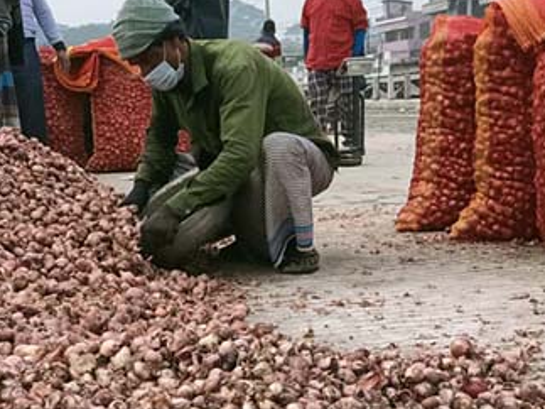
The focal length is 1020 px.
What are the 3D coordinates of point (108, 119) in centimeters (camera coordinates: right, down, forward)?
(-119, -62, 741)

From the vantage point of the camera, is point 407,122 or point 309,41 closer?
point 309,41

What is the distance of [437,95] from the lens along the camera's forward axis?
173 inches

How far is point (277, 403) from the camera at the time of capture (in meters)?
1.93

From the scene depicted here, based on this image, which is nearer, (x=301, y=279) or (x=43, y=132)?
(x=301, y=279)

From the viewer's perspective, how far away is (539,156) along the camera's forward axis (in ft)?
12.2

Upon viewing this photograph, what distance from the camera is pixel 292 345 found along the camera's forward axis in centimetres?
236

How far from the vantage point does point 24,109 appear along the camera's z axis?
5743 mm

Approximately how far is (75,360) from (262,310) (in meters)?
1.09

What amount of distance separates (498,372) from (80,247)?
163 cm

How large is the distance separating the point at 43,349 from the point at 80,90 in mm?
5194

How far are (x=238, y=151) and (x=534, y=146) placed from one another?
3.85 ft

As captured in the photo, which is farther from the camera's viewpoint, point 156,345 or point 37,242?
point 37,242

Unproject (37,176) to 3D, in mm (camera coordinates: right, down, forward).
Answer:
(-912, -108, 3942)

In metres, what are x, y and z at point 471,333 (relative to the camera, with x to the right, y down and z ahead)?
(0.55, 0.36, 2.82)

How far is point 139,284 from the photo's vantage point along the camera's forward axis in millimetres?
3190

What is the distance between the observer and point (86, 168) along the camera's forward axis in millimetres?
7465

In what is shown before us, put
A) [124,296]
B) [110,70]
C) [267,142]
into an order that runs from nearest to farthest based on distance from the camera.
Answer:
[124,296]
[267,142]
[110,70]

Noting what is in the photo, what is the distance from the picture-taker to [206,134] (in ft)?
12.2

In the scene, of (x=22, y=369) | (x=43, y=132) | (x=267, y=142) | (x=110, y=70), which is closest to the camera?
(x=22, y=369)

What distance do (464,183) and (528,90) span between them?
0.64 metres

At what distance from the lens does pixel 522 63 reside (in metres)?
3.96

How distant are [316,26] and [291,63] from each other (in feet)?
82.0
